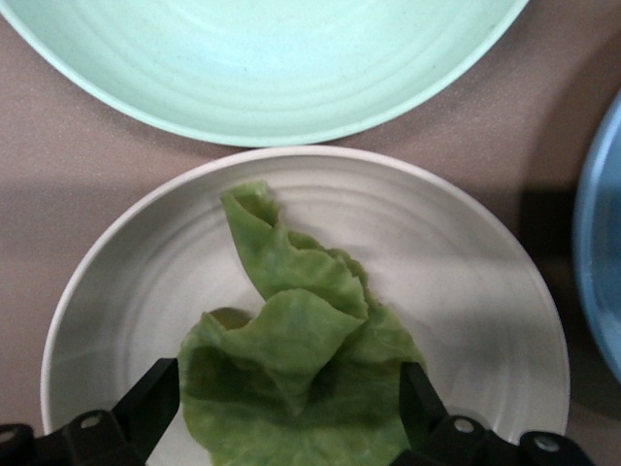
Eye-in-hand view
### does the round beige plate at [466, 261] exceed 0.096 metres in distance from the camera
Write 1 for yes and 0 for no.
1

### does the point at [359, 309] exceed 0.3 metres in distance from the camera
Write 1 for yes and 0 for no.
0

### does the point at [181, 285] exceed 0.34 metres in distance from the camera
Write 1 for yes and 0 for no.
0

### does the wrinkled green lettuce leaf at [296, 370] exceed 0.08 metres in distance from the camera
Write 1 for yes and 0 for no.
1

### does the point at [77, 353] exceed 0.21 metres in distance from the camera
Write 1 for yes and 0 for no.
0

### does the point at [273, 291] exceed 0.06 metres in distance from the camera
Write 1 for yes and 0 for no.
1

